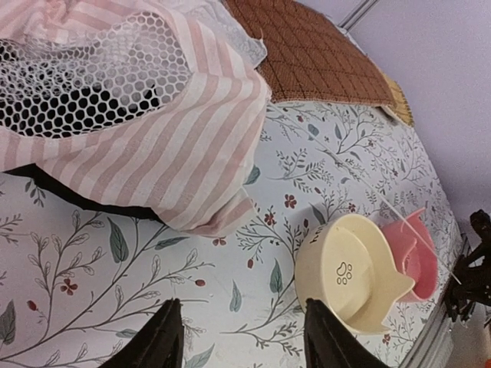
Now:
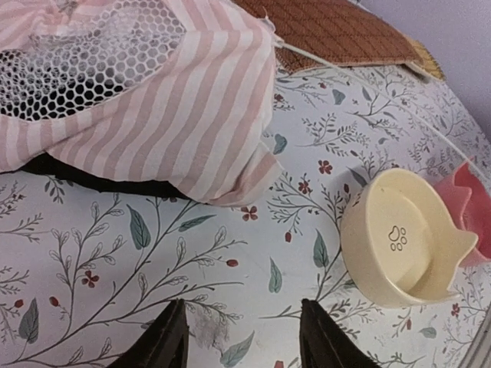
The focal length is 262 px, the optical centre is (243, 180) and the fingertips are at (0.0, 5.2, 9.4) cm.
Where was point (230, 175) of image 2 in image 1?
[209, 212]
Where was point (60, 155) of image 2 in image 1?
[45, 165]
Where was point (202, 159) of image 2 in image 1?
[188, 197]
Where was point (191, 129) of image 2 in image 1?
[179, 166]
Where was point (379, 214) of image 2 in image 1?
[331, 251]
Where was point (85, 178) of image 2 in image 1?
[70, 194]
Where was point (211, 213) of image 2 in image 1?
[185, 235]
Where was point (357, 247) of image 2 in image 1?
[309, 280]
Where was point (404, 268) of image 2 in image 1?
[346, 300]
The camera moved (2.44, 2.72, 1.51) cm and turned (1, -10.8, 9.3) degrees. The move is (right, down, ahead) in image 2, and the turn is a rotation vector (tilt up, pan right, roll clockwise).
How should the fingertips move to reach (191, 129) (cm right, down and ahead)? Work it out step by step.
Match in image 1: (179, 166)
Lens distortion: small
Without the rotation = (179, 166) rotated by (-1, 10.8, -9.3) degrees = (228, 177)
Disparity in y = 177 - 129 = 48 px
Pixels from centre = 177 - 180 = -3 px
Depth = (focal length * move down - pixels from centre * move ahead) / disparity = (262 * 2.72 - (-3) * 1.51) / 48 = (712.64 - (-4.53)) / 48 = 717.17 / 48 = 14.9 cm
Right of the camera = (x - centre x) * depth / focal length = (191 - 243) * 14.9 / 262 = -3.0 cm
Down from the camera = (y - centre y) * depth / focal length = (129 - 180) * 14.9 / 262 = -2.9 cm
From the fingertips = (right, down, depth) - fingertips = (-3.0, -2.9, 14.9) - (0.0, 5.2, 9.4) = (-3.0, -8.1, 5.5) cm
Between the fingers? no
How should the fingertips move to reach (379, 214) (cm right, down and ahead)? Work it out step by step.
Match in image 1: (331, 251)
Lens distortion: noticeable, but triangulation still works here
Without the rotation = (331, 251) rotated by (-1, 10.8, -9.3) degrees = (403, 242)
Disparity in y = 242 - 214 = 28 px
Pixels from centre = 242 - 180 = 62 px
Depth = (focal length * move down - pixels from centre * move ahead) / disparity = (262 * 2.72 - 62 * 1.51) / 28 = (712.64 - 93.62) / 28 = 619.02 / 28 = 22.1 cm
Right of the camera: about 12.7 cm
Down from the camera: about 3.2 cm
From the fingertips = (right, down, depth) - fingertips = (12.7, 3.2, 22.1) - (0.0, 5.2, 9.4) = (12.7, -2.0, 12.7) cm
Between the fingers? no
